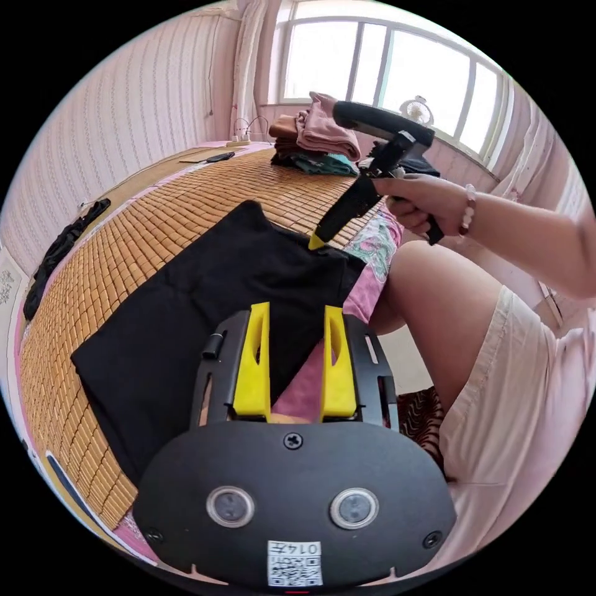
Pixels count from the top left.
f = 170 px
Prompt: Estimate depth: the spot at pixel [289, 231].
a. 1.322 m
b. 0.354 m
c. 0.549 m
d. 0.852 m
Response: b. 0.354 m

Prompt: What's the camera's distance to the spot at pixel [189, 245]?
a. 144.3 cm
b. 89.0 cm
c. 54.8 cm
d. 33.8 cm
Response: d. 33.8 cm

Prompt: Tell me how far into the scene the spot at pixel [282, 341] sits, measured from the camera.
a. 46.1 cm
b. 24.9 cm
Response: b. 24.9 cm

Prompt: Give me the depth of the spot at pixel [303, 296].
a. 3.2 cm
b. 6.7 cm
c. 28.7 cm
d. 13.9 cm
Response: c. 28.7 cm

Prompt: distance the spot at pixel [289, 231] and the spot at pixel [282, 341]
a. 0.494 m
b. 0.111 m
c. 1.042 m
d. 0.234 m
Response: d. 0.234 m

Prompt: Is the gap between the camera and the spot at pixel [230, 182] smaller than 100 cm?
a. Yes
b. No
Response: a. Yes

